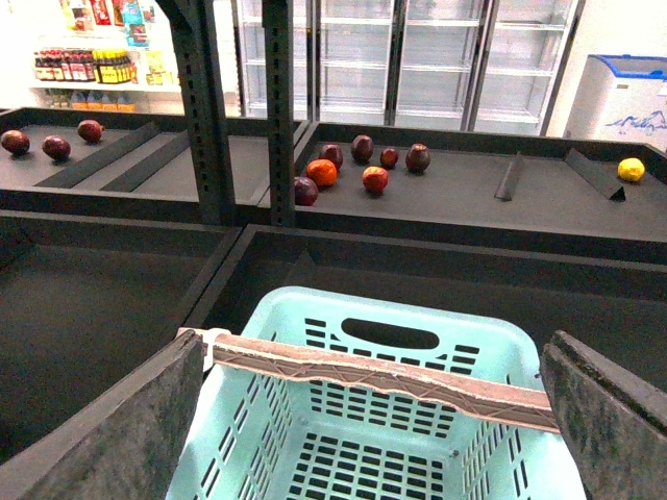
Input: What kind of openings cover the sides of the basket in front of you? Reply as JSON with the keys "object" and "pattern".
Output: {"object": "basket", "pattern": "rows of small slots"}
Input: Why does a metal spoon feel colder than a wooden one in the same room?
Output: Metal conducts heat away from your hand faster than wood does, so it feels colder even at the same temperature.
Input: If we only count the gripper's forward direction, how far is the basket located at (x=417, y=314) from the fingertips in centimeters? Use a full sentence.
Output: To be level with the basket located at (x=417, y=314), the gripper must still advance 26.8 cm.
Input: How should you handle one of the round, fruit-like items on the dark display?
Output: Grip it gently around its sides and set it down softly so it doesn't get bruised or roll away.
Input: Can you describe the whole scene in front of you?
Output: You are in what looks like a shop, with an empty pale green basket close to you between two dark gripper fingers. Beyond it are black display bins, mostly bare, with a few round red, orange and yellow items scattered on them. At the back there are empty glass-fronted shelves, with bottles on a shelf to the left and a white and blue container to the right.
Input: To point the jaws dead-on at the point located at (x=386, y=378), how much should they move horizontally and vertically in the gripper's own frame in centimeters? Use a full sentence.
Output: For a straight-on approach to the point located at (x=386, y=378), shift the end effector 2.4 cm right and 12.7 cm down.
